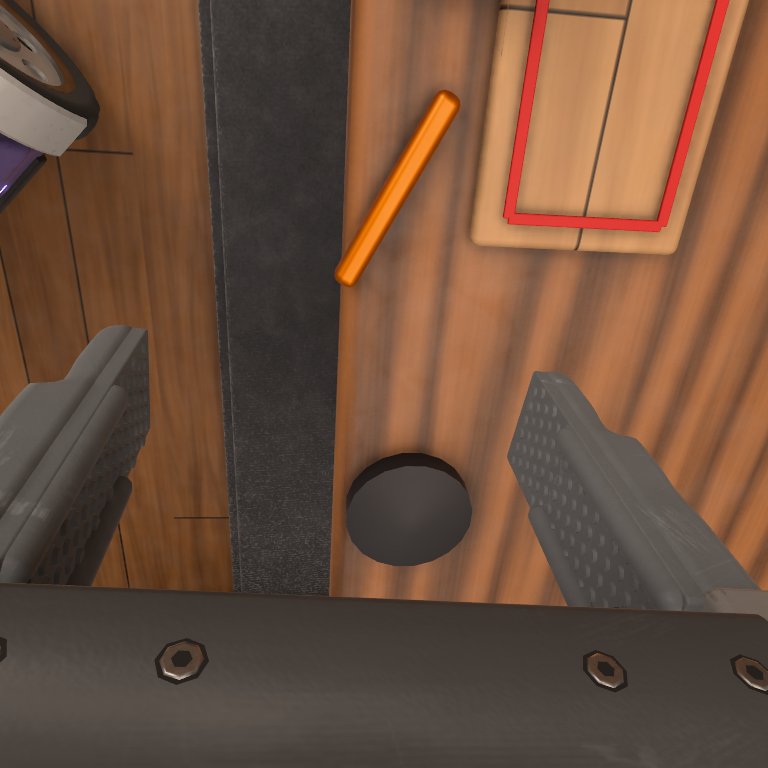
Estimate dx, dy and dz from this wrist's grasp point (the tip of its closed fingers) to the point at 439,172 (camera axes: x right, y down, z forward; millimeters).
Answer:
(45, -135, 216)

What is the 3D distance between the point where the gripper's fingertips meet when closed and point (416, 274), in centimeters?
25.8

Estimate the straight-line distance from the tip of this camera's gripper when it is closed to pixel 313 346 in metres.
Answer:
1.084

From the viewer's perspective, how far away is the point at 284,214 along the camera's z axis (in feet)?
3.613

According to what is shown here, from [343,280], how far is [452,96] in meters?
0.124

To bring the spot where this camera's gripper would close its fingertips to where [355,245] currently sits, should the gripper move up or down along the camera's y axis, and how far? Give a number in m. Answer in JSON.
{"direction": "up", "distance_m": 0.090}

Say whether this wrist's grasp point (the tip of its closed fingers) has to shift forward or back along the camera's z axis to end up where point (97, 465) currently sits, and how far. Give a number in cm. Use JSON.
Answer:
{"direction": "back", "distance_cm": 4.4}

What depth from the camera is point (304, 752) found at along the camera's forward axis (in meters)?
0.051

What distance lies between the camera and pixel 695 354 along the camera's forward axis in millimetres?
444

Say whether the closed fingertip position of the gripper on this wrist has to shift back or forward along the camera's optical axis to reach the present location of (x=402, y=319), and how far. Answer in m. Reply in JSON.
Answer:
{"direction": "forward", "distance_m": 0.258}

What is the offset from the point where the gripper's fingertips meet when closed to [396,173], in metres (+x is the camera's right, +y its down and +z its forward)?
(0.018, -0.129, 0.200)

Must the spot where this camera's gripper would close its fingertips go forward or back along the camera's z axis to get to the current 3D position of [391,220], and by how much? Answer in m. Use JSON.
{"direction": "forward", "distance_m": 0.212}

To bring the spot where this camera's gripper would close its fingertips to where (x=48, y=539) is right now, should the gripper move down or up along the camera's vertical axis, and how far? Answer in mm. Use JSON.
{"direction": "down", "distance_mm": 18}

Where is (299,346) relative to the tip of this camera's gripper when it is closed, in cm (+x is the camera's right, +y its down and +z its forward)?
(-16.3, -8.1, 106.9)

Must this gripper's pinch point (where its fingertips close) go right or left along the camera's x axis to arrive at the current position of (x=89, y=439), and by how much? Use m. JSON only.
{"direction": "left", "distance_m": 0.039}

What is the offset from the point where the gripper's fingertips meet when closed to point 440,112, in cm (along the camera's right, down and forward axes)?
(4.3, -15.8, 18.5)

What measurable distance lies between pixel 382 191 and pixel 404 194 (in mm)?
14

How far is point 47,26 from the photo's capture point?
96.2 cm

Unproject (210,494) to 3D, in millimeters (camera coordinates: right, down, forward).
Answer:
(-409, 260, 1402)

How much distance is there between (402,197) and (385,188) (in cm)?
1.1
